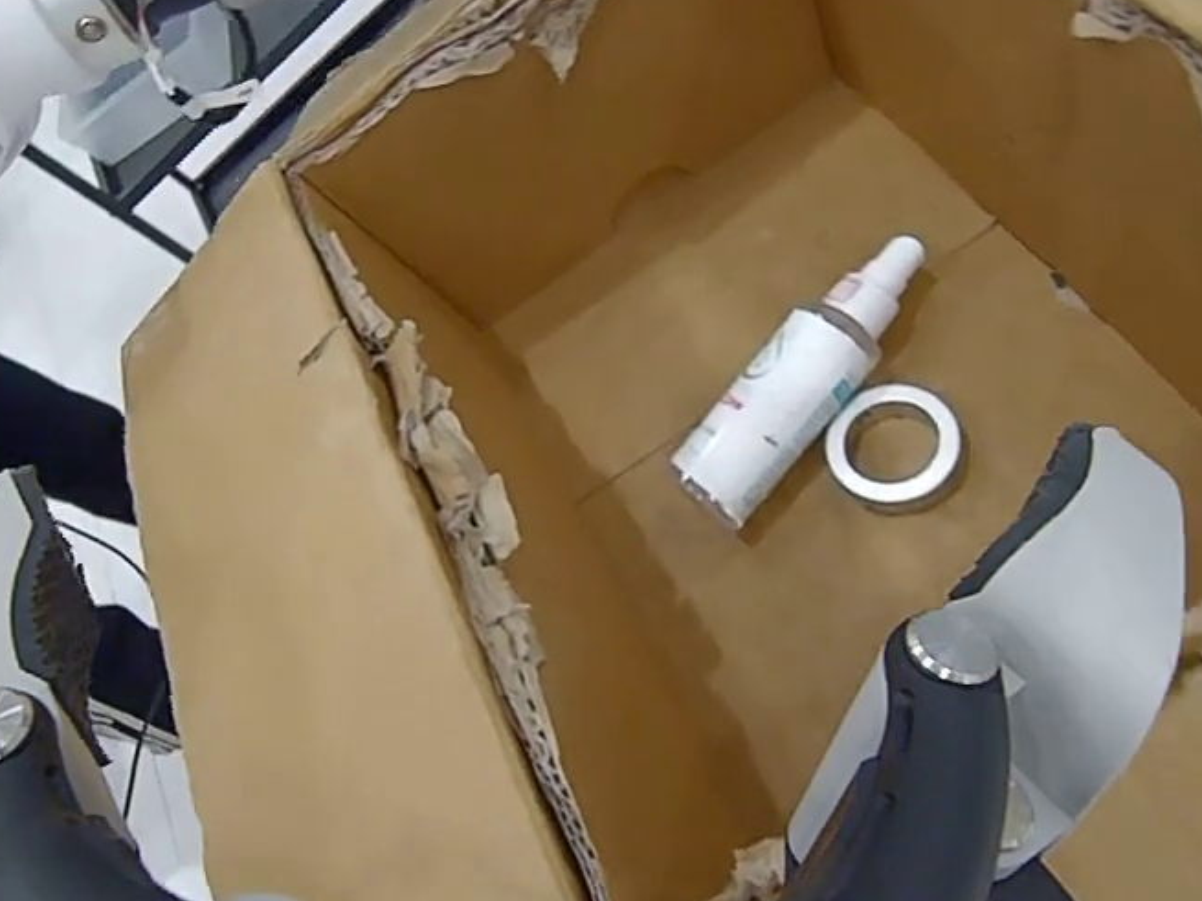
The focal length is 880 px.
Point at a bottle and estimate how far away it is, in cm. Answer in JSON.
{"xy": [806, 373], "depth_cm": 34.4}
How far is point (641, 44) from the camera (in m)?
0.363
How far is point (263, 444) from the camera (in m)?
0.307
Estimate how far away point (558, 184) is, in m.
0.404
